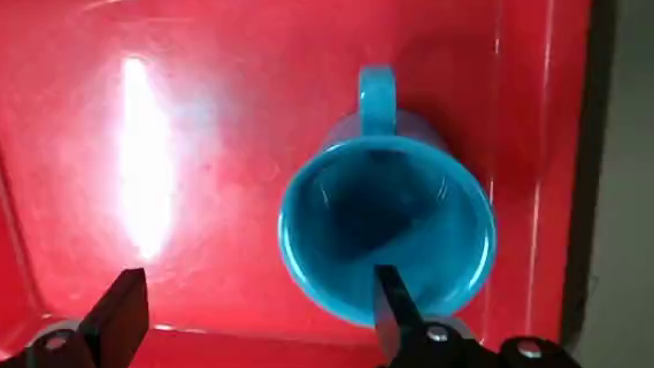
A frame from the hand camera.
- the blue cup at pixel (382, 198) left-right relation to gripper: Right
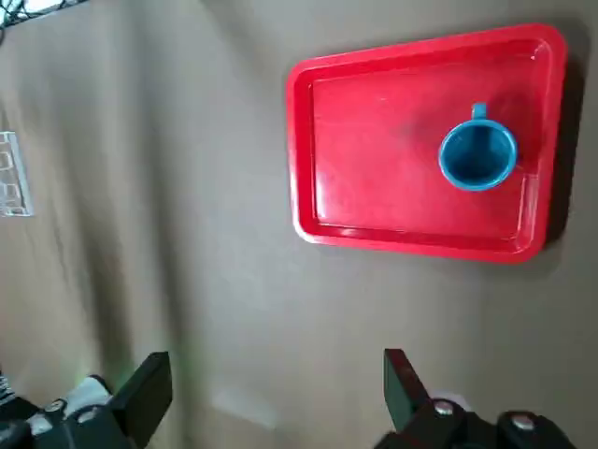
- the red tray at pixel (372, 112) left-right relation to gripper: Right
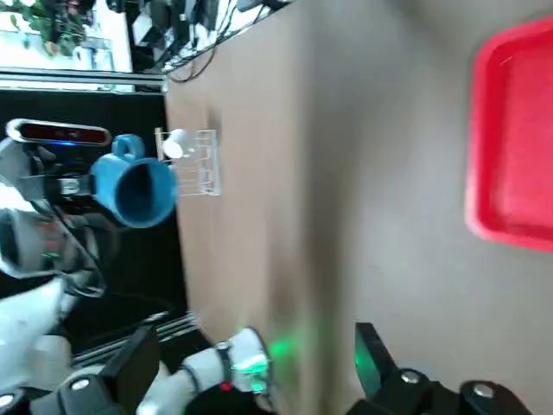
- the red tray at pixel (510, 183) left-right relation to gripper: Right
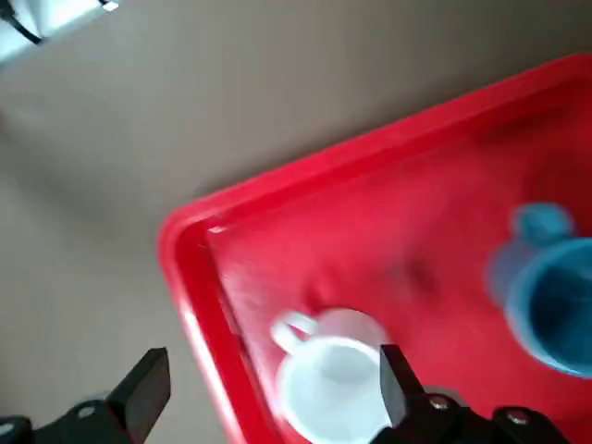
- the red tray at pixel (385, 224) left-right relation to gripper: Right
